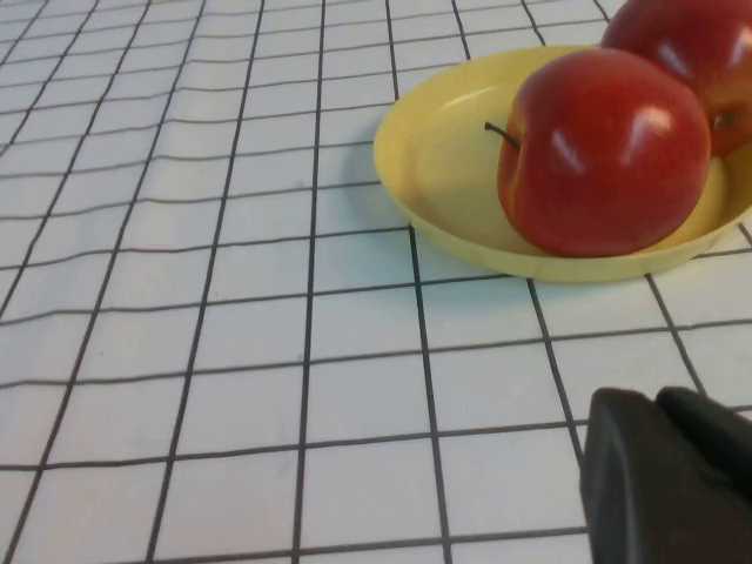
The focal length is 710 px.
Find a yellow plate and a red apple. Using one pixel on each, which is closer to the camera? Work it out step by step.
Yellow plate: pixel (435, 153), depth ≈ 37.4 cm
Red apple: pixel (606, 170), depth ≈ 25.2 cm
Comparison: 25.2 < 37.4
Answer: red apple
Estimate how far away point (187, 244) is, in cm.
34.6
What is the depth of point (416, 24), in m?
0.494
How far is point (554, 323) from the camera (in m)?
0.282
